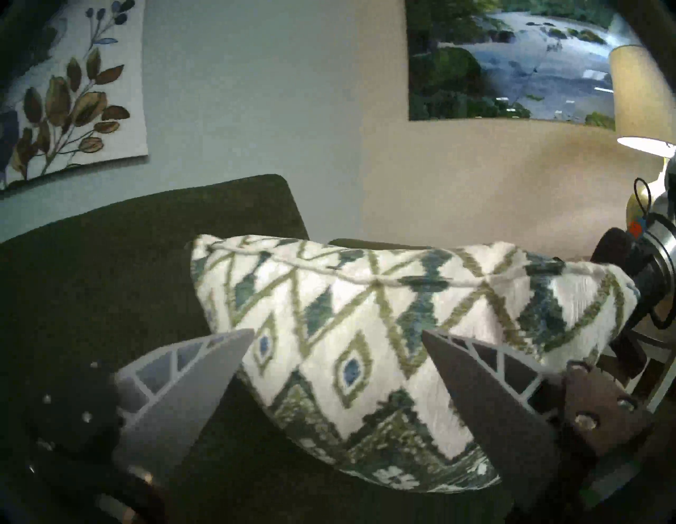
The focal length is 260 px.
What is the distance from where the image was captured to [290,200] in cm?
75.6

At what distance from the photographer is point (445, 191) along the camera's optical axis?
1370 millimetres

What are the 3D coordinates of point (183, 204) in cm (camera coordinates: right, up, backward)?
(-32.8, 12.6, -51.7)

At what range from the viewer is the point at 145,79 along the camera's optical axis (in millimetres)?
618

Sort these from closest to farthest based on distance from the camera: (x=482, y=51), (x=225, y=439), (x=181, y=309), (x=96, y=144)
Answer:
(x=225, y=439) < (x=181, y=309) < (x=96, y=144) < (x=482, y=51)

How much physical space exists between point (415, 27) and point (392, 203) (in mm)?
967

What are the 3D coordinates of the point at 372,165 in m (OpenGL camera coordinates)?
(0.218, 0.604, -1.556)

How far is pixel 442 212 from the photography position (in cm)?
141.5

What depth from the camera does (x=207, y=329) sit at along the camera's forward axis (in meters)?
0.49

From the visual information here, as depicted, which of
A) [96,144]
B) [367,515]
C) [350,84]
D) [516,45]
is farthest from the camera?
[350,84]

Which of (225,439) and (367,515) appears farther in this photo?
(225,439)

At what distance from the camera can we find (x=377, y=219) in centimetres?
167.0

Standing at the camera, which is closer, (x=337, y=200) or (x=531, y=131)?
(x=531, y=131)

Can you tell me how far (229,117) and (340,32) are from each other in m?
0.88

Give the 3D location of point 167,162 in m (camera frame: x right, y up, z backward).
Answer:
(-0.545, 0.325, -0.750)

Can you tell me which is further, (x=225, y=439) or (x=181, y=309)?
(x=181, y=309)

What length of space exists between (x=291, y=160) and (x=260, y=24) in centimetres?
57.4

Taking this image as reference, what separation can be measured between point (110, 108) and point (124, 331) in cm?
62.1

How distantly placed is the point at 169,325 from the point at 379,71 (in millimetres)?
1572

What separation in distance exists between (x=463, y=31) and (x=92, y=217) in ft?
5.25

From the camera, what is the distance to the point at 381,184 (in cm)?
156.6

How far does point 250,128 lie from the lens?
3.163ft

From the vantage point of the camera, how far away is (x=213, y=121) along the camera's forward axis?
0.84m
